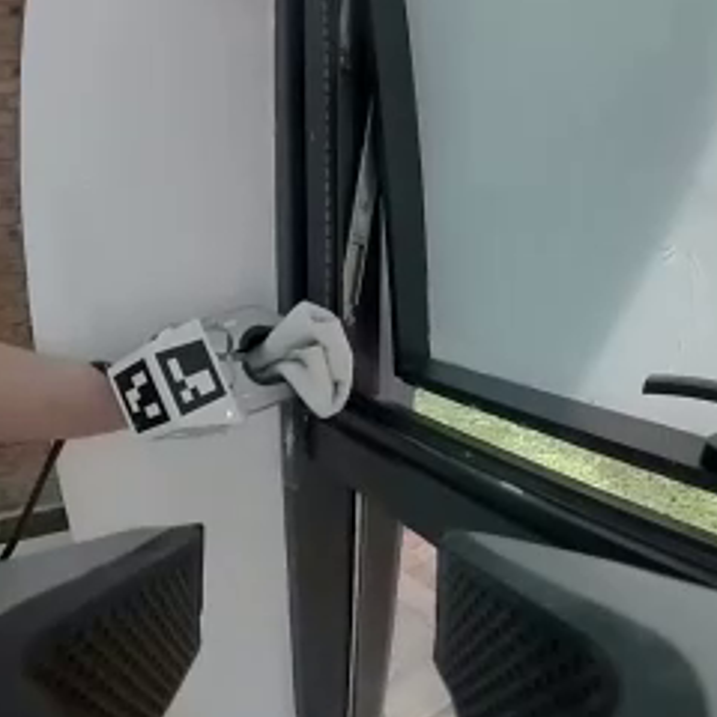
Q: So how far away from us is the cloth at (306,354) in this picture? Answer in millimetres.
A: 400
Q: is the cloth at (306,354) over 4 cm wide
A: Yes
